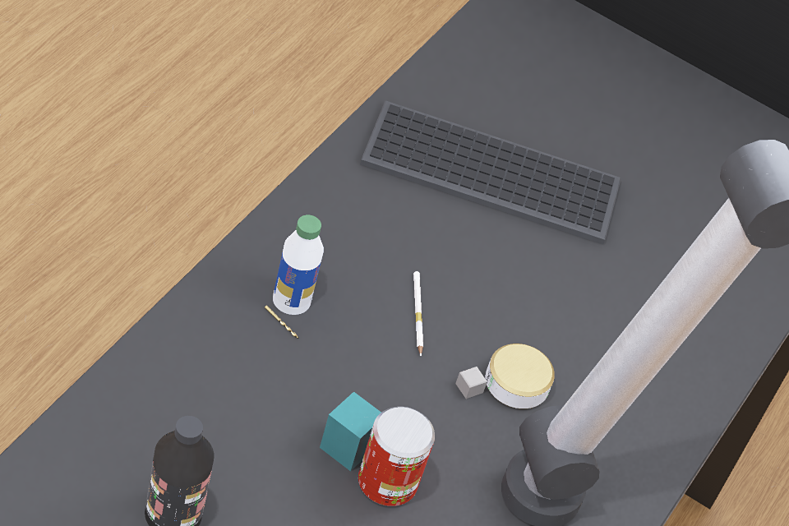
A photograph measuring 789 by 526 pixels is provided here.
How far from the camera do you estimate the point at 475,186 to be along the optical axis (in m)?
2.617

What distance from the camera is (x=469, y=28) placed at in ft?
9.388

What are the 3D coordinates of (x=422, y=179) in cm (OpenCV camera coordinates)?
(4.0, -11.6, 261.2)

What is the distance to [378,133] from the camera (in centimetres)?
265.3

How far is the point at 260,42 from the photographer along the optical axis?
409.4 centimetres

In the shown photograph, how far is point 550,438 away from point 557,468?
0.039 m

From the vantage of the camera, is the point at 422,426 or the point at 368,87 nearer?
the point at 422,426

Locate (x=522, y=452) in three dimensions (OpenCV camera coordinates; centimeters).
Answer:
(15.7, 23.3, 230.4)

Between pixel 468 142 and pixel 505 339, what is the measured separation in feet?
1.127

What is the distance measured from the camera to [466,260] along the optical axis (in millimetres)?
2544

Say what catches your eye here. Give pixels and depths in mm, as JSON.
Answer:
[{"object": "block", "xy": [349, 431], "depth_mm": 2234}, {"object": "pencil", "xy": [418, 311], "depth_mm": 2458}]

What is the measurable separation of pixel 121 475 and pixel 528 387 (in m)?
0.527

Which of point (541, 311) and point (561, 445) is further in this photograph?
point (541, 311)

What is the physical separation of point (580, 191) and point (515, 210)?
0.108 meters

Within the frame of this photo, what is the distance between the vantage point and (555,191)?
2.644m

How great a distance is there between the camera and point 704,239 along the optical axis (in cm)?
198.3

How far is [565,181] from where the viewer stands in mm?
2657

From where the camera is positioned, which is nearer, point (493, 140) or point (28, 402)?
point (493, 140)
